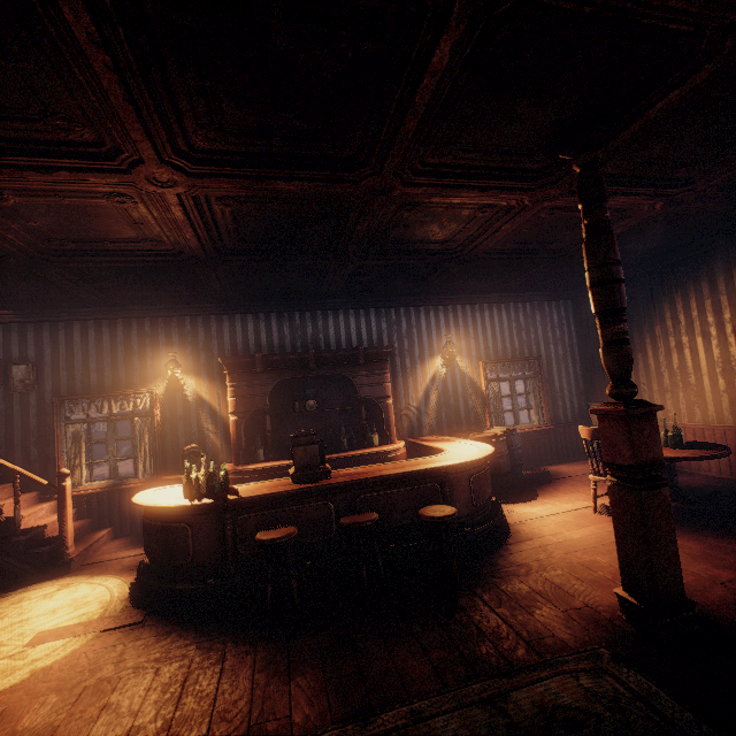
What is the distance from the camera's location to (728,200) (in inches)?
185

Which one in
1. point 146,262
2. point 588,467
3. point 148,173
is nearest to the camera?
point 148,173

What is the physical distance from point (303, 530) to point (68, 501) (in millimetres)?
3435

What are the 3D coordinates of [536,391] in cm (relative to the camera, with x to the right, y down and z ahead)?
(384, 54, 839)

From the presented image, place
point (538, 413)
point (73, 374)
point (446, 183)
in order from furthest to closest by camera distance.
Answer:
point (538, 413) → point (73, 374) → point (446, 183)

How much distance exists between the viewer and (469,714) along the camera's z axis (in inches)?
84.3

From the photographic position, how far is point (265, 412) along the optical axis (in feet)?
21.9

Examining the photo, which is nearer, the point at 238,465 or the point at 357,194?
the point at 357,194

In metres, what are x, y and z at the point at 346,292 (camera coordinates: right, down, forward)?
(-0.41, -1.45, 7.06)

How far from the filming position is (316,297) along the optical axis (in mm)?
7172

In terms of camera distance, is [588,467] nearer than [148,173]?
No

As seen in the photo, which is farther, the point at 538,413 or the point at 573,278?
the point at 538,413

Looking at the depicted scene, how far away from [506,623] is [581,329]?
24.8 feet

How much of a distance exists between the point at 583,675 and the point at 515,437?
506 centimetres

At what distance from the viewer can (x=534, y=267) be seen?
263 inches

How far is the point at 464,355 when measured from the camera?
26.6ft

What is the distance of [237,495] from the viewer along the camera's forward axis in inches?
162

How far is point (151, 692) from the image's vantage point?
8.61ft

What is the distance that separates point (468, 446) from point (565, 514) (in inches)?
62.3

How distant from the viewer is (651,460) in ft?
9.08

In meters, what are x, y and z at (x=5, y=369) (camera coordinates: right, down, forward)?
(-6.00, 0.03, 6.09)

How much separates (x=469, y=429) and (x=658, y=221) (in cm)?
464

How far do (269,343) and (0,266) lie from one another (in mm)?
3772
